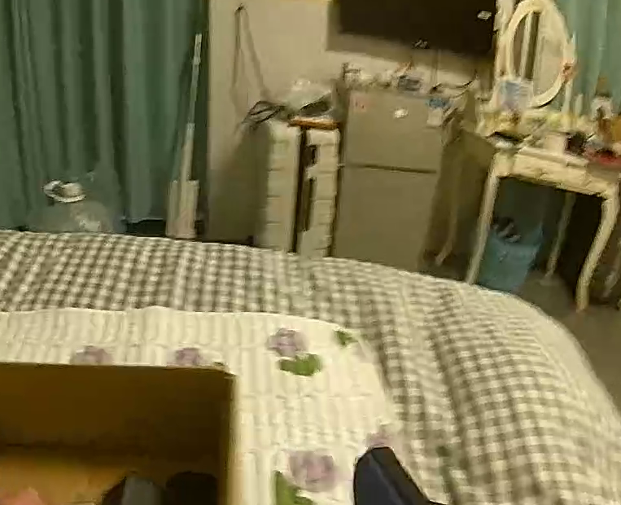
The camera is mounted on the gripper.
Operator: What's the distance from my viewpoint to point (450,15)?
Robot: Approximately 2036 millimetres.
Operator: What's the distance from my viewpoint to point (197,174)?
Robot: Approximately 2283 millimetres.
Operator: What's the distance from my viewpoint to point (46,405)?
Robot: Approximately 340 millimetres.
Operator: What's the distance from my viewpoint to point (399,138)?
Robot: Approximately 1945 millimetres.
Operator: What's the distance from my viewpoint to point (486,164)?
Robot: Approximately 1987 millimetres.
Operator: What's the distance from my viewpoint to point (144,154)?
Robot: Approximately 2248 millimetres.
